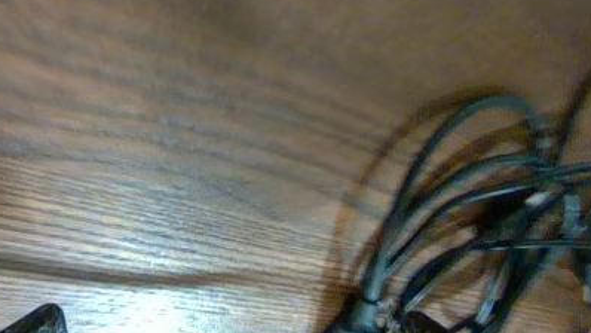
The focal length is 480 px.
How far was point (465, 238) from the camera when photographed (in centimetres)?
19.2

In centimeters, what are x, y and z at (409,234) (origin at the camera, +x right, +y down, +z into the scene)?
(3.9, 2.3, 17.3)

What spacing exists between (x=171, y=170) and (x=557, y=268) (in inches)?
8.08

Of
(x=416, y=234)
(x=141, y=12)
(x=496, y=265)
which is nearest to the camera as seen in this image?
(x=141, y=12)

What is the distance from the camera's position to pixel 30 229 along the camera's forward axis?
10.1cm

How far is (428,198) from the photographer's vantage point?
0.171 metres

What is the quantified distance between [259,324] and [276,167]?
0.054 m

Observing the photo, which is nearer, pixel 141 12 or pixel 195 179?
pixel 141 12

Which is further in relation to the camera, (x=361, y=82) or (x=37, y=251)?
(x=361, y=82)

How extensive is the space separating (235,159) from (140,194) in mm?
25

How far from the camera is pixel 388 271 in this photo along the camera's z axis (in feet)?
0.574

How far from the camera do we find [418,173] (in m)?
0.163

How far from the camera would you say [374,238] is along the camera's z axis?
0.164 metres

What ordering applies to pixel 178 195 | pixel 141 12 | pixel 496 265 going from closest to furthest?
pixel 141 12
pixel 178 195
pixel 496 265

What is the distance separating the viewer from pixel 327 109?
133 millimetres

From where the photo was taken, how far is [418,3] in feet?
0.443

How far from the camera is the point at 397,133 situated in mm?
150

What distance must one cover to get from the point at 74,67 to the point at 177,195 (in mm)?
40

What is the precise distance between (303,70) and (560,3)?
0.325 ft

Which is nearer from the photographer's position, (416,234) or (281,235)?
(281,235)

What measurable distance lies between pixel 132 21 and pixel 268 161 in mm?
50

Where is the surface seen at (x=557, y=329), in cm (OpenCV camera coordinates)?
(13.8, 8.6, 27.2)

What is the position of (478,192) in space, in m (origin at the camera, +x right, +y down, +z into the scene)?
(0.066, 0.009, 0.183)
